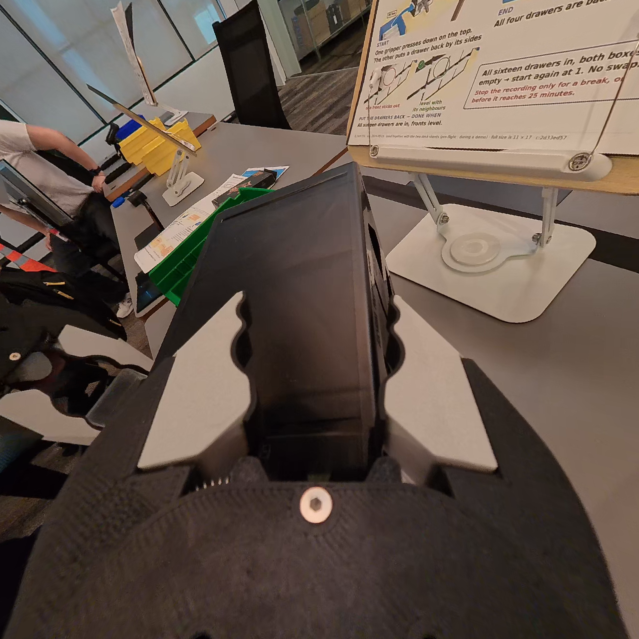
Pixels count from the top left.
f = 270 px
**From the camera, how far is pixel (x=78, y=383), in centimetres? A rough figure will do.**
That's 106 centimetres.

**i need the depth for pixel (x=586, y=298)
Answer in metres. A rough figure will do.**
Looks like 0.30 metres.

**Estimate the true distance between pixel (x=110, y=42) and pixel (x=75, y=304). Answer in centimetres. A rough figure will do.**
About 420 centimetres, straight-line.

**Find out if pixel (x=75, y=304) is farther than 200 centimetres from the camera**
nope

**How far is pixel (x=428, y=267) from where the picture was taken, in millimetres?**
Estimated at 408 millimetres.

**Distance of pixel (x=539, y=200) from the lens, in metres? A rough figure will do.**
0.40 metres from the camera.

